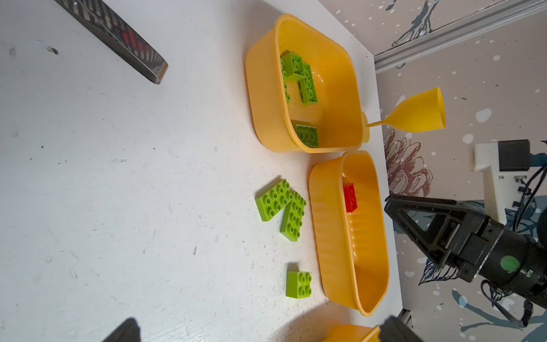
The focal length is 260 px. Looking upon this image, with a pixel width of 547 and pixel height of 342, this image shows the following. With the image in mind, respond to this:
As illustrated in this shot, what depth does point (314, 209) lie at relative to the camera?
1.403 feet

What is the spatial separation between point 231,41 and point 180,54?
8.8cm

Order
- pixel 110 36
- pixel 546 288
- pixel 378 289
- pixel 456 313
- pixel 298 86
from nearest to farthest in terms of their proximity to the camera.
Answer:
pixel 110 36, pixel 546 288, pixel 298 86, pixel 378 289, pixel 456 313

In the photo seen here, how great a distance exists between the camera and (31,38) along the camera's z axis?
0.585 ft

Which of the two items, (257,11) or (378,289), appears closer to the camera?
(257,11)

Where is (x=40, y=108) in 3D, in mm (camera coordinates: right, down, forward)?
(-165, -41, 177)

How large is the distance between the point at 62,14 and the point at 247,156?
0.211 metres

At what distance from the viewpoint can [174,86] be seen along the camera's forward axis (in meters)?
0.265

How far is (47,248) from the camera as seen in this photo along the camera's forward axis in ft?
0.557

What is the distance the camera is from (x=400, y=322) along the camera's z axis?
8.8 cm

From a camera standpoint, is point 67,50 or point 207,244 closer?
point 67,50

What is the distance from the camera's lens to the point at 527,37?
0.659 metres

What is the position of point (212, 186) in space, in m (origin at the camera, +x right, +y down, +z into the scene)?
(-0.068, 0.016, 0.286)

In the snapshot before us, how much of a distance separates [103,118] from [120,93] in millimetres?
27

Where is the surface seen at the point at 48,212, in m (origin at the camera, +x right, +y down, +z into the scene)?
(-0.156, 0.027, 0.173)

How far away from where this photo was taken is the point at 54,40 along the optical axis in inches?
7.43

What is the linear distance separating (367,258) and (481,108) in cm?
49.9

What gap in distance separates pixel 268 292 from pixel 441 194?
641mm

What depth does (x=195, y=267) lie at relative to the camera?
256 mm

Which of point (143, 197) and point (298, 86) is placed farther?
point (298, 86)

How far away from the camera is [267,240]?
34.3 centimetres

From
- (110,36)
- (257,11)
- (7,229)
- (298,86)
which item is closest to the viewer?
(7,229)

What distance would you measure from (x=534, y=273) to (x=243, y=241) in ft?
0.981
